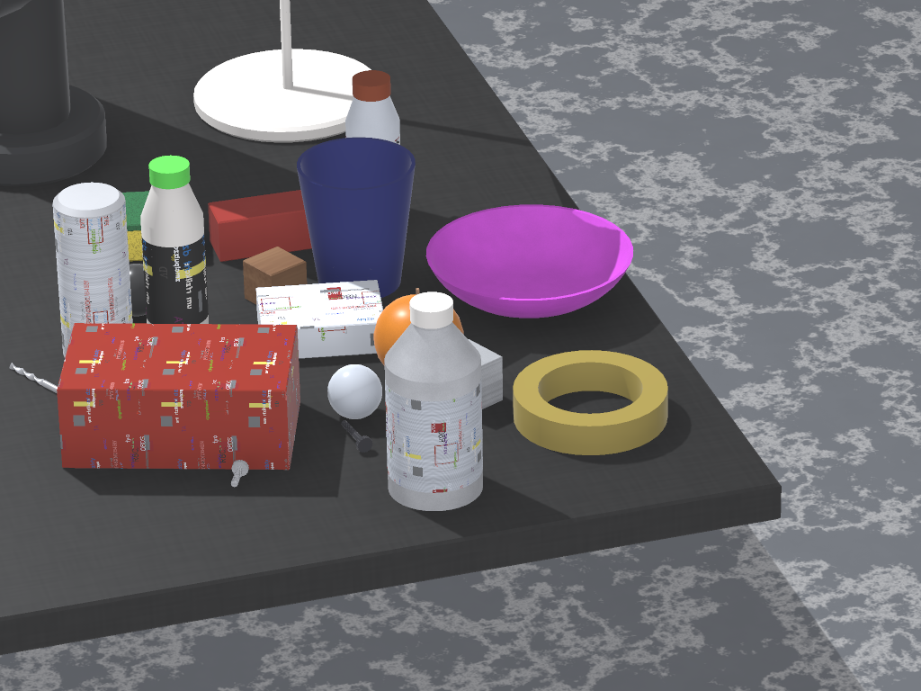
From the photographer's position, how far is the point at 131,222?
3343 millimetres

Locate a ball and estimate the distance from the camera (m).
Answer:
(354,391), 3.110 m

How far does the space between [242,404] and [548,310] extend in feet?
0.96

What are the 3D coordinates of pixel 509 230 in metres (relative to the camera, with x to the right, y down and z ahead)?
(0.038, -0.089, 3.345)

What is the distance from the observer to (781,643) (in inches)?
162.51

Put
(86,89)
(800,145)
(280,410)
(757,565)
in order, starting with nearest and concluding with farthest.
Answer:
1. (280,410)
2. (86,89)
3. (757,565)
4. (800,145)

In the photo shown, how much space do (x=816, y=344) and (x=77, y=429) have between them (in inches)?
67.49

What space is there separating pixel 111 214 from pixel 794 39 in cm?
230.2

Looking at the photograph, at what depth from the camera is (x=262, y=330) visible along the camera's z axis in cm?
311.9

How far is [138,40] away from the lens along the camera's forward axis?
3.72 m

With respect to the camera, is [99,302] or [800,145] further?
[800,145]

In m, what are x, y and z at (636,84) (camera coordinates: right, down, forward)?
(0.213, -0.317, 5.225)

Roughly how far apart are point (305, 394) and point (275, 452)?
0.11 meters

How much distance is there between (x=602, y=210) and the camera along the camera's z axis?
4.93m

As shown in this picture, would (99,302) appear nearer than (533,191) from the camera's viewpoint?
Yes

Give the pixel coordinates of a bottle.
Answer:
(174,246)

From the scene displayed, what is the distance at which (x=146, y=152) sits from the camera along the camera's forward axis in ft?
11.56

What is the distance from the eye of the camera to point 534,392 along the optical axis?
10.223ft

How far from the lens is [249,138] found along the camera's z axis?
11.608 feet
